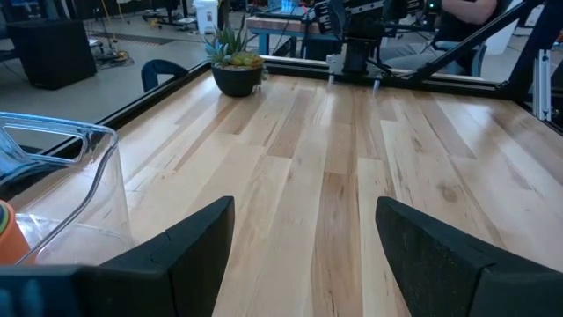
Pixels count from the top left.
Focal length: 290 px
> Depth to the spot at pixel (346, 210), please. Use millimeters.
about 311 millimeters
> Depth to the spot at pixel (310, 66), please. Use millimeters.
about 752 millimeters
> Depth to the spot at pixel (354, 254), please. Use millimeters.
about 261 millimeters
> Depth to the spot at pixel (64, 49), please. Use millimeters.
about 2746 millimeters
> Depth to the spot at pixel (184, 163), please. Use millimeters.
about 371 millimeters
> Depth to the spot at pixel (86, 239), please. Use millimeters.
about 260 millimeters
